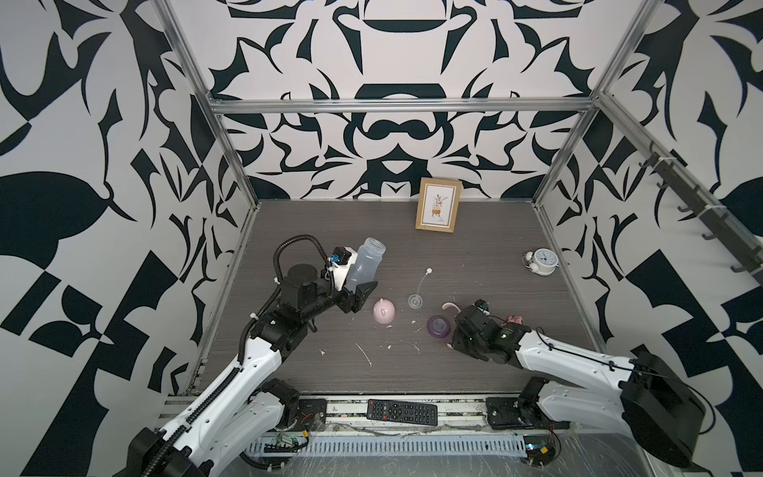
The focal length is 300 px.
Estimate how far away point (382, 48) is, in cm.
82.8
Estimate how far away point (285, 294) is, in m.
0.56
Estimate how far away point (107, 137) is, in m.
0.61
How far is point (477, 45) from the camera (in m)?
0.83
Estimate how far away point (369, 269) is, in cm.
70.1
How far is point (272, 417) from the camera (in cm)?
60.8
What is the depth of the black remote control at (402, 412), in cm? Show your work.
Physical size ≈ 18.1 cm
Edge pixels: (365, 409), (439, 415)
Size in pixels = √((439 - 365)² + (415 - 409)²) = 74 px
Depth = focal length · physical size / size in pixels = 300 · 18.1 / 74 = 73.4 cm
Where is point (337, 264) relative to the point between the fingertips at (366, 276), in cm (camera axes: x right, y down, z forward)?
-5.2, -4.2, -11.9
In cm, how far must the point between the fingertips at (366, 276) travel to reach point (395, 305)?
22.6
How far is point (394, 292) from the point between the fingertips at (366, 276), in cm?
24.0
